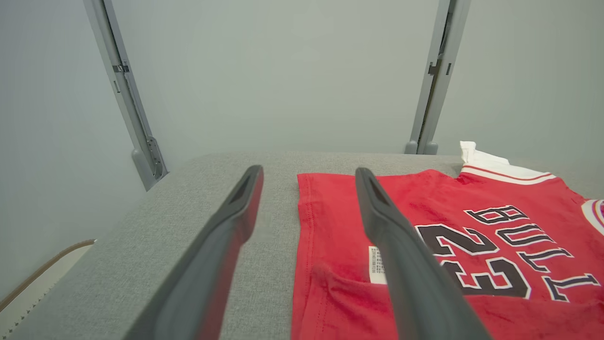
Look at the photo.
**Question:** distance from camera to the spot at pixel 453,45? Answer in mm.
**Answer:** Depth: 666 millimeters.

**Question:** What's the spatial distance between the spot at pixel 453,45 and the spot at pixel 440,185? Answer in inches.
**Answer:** ~22.5 inches

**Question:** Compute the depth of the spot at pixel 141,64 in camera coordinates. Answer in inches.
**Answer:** The camera is 29.8 inches from the spot at pixel 141,64.

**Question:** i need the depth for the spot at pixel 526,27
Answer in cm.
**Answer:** The depth is 61.6 centimeters.

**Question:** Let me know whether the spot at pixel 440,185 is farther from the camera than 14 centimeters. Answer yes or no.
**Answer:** Yes.

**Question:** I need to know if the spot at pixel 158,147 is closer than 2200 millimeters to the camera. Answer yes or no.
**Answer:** Yes.

